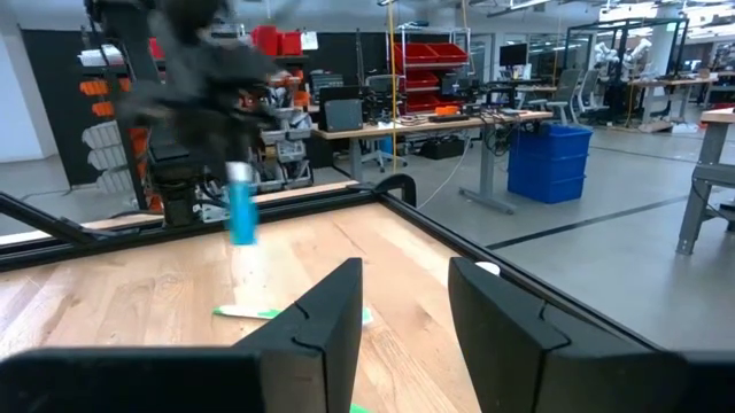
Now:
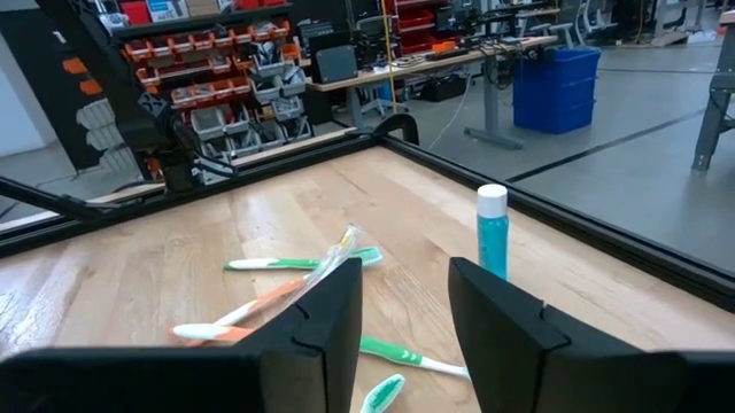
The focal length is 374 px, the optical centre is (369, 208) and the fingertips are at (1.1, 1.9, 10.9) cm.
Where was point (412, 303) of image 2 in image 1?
[398, 370]
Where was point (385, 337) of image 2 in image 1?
[367, 404]
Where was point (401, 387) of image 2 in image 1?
out of view
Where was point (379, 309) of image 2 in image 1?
[365, 372]
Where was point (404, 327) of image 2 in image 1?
[389, 395]
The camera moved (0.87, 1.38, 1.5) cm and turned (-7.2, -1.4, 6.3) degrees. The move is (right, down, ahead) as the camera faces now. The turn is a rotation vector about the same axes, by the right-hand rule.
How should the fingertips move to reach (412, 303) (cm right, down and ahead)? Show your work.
Match in image 1: (398, 370)
Lens distortion: small, but the parallax is too slight for a reliable depth
Depth by eye ≈ 32.5 cm
Right of the camera = (x - centre x) * depth / focal length = (412 - 369) * 32.5 / 374 = 3.7 cm
Down from the camera = (y - centre y) * depth / focal length = (303 - 208) * 32.5 / 374 = 8.3 cm
From the fingertips = (right, down, depth) - fingertips = (3.7, 8.3, 32.5) - (1.1, 1.9, 10.9) = (2.6, 6.4, 21.6) cm
Would closing now pinch that exact spot? no
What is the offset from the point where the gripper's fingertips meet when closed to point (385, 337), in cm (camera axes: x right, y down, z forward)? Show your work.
Match in image 1: (367, 404)
Lens distortion: small
Corrected for the turn = (367, 404) rotated by (7.2, 1.4, -6.3) degrees = (394, 346)
Parallax in x = 394 - 385 = 9 px, too small to triangulate
Depth by eye ≈ 29.4 cm
Right of the camera = (x - centre x) * depth / focal length = (385 - 369) * 29.4 / 374 = 1.3 cm
Down from the camera = (y - centre y) * depth / focal length = (337 - 208) * 29.4 / 374 = 10.1 cm
From the fingertips = (right, down, depth) - fingertips = (1.3, 10.1, 29.4) - (1.1, 1.9, 10.9) = (0.2, 8.2, 18.5) cm
Would closing now pinch that exact spot? no
